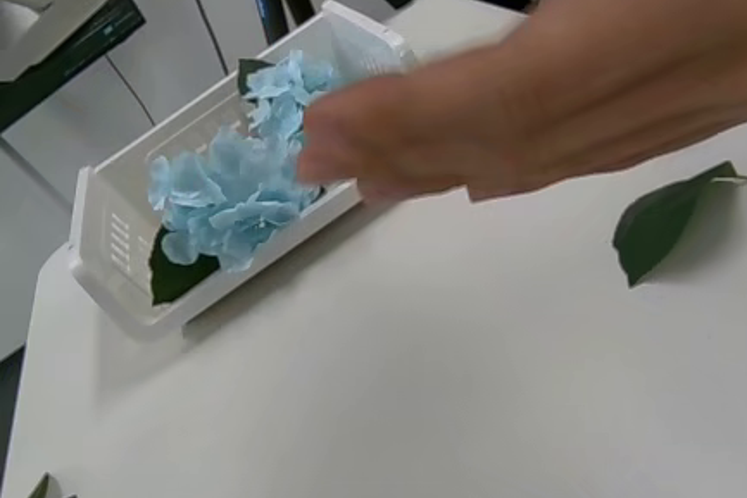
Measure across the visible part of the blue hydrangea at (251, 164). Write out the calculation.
Real size ≈ 10.2 cm
Edge pixels: (221, 129), (297, 216)
Size in the image = √((297 - 221)² + (216 - 129)²) = 116 px
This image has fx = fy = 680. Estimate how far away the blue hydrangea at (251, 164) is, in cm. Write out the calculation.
Depth = focal length × real size / size in the image = 680 × 10.2 / 116 = 59.8 cm
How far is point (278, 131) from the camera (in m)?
0.716
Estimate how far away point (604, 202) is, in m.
0.506
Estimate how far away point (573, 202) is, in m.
0.523
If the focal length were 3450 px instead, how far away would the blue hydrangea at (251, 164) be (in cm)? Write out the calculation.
Depth = focal length × real size / size in the image = 3450 × 10.2 / 116 = 303.4 cm
